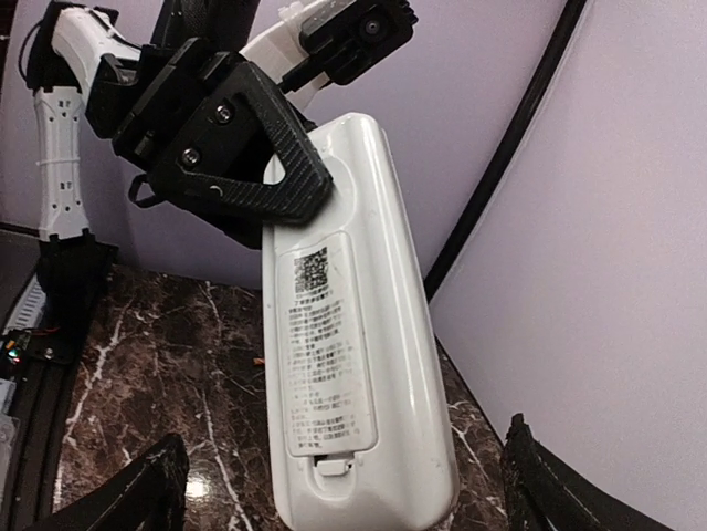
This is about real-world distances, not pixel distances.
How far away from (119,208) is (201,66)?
597 mm

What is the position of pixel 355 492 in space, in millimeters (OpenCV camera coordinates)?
(3, 51, 75)

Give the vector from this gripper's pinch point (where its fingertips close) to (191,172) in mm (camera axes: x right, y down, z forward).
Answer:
(-59, -88, 42)

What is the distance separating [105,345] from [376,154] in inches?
20.46

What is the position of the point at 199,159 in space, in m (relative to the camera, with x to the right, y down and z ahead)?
(-0.056, -0.041, 0.135)

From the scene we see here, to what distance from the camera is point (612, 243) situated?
21.18 inches

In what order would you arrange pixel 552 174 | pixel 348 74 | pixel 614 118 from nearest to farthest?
pixel 348 74
pixel 614 118
pixel 552 174

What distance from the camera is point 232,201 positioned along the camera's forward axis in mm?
123

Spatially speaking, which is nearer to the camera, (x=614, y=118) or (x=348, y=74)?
(x=348, y=74)

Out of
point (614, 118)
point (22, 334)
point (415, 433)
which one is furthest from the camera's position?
point (614, 118)

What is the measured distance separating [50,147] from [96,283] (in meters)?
0.274

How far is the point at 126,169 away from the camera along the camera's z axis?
1.918 feet

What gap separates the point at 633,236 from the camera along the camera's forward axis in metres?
0.503

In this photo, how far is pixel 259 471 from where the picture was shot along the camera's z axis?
41.8 centimetres

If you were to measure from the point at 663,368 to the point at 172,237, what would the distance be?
0.884 meters

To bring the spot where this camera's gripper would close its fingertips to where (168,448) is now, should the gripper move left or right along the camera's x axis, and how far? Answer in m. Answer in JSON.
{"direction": "left", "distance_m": 0.046}

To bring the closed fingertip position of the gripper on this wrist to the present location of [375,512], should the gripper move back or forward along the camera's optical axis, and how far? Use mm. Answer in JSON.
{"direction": "back", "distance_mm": 21}

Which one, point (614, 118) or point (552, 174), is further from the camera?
point (552, 174)

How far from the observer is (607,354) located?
51.0 cm

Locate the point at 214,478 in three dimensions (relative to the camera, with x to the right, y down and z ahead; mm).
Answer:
(-152, 251, 384)

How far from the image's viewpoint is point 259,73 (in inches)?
5.16

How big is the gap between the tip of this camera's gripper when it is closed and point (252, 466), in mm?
399

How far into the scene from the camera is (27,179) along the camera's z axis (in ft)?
1.727

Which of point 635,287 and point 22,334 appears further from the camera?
point 635,287

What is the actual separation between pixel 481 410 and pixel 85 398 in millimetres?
709

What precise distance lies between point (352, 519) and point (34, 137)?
2.483 ft

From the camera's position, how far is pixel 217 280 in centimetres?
76.5
